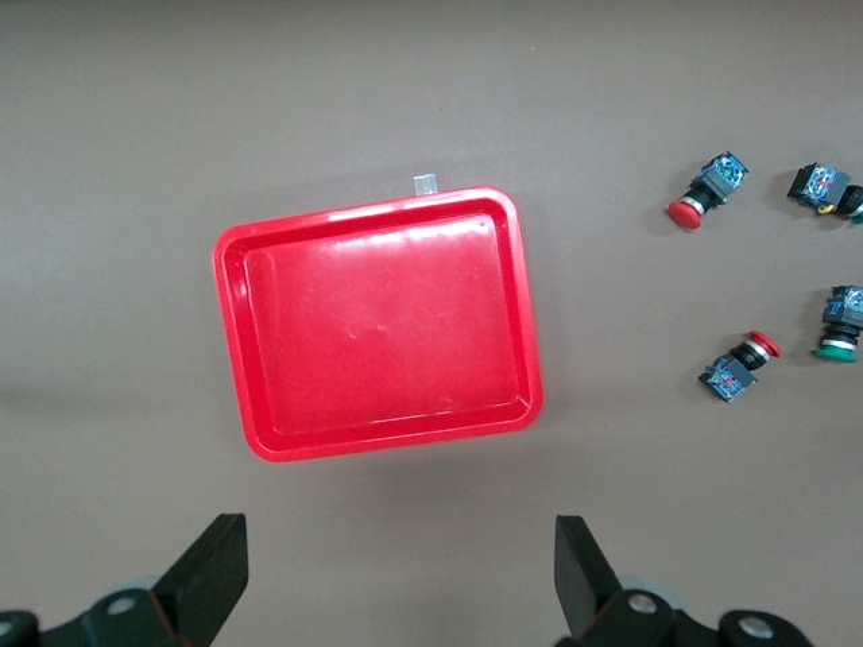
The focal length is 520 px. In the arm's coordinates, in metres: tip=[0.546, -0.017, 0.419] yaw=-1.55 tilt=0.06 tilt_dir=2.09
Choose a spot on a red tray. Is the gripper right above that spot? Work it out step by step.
Red tray: pixel (379, 320)
Where the gripper would land: (447, 339)
Offset right in the image ~ -0.077 m
Offset up in the image ~ 0.024 m
Image right, in the arm's axes = (cos(yaw), sin(yaw)) = (cos(-1.55), sin(-1.55)) = (0.021, -1.000)
Image up, in the arm's axes = (-sin(yaw), cos(yaw)) = (1.000, 0.021)
Move = offset right * image right + offset up * image up = -0.077 * (0.021, -1.000) + 0.024 * (1.000, 0.021) = (0.022, 0.078) m
Goal = tip + move = (0.546, -0.017) + (0.022, 0.078) = (0.568, 0.061) m
Length of the move = sqrt(0.022**2 + 0.078**2) = 0.081 m
Lined up (within 0.02 m)? 0.081 >= 0.02, so no
